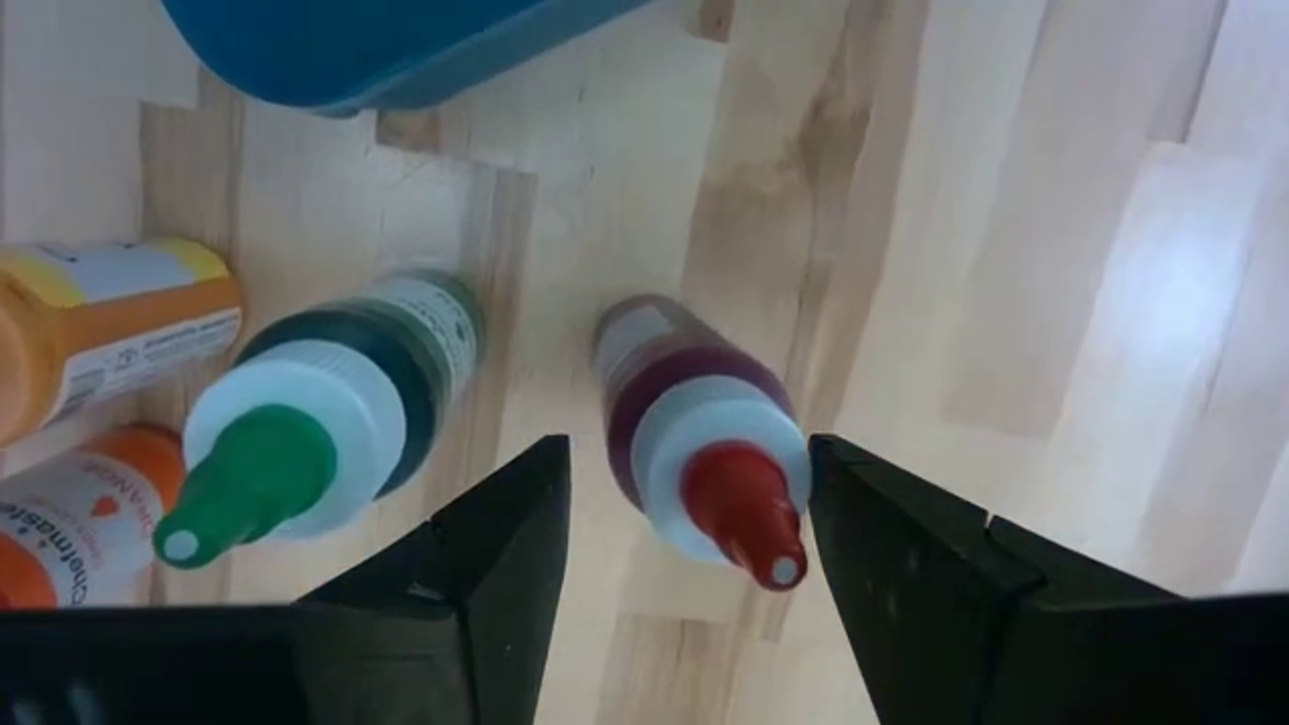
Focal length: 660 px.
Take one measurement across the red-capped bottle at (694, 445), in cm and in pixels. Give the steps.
Actual span ≈ 3.2 cm
Endpoints: (612, 458), (799, 429)
Span in the image = sqrt((799 - 612)^2 + (458 - 429)^2) = 189 px
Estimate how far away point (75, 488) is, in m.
0.14
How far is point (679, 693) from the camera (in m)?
0.22
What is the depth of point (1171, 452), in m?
0.22
